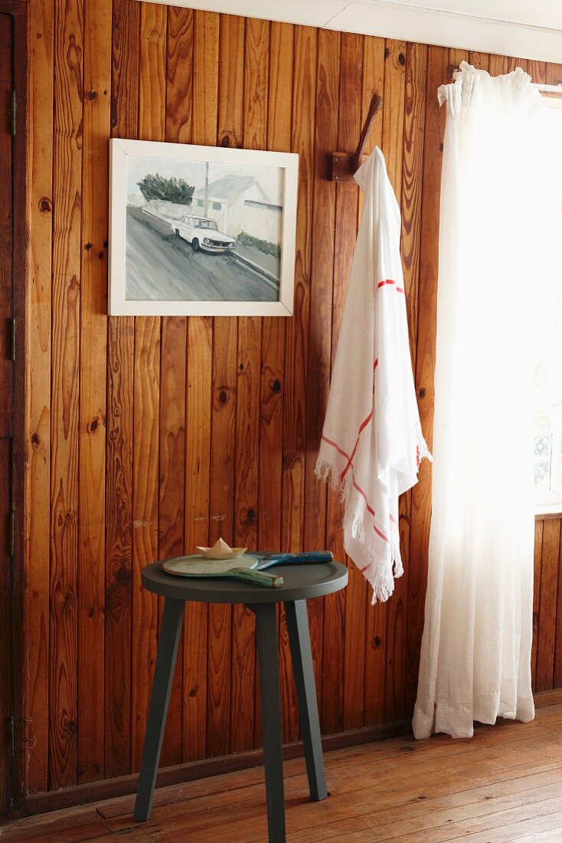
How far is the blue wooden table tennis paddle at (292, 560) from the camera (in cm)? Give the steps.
Edge pixels: (252, 568), (333, 558)
Actual size ≈ 21.3 cm
Size in the image = √((333 - 252)² + (568 - 558)²) = 82 px
Focal length ≈ 910 px
Depth = focal length · actual size / size in the image = 910 · 21.3 / 82 = 236.4 cm
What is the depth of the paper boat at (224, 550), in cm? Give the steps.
Edge pixels: (196, 548), (246, 548)
Actual size ≈ 12.7 cm
Size in the image = 246 - 196 = 50 px
Depth = focal length · actual size / size in the image = 910 · 12.7 / 50 = 231.1 cm
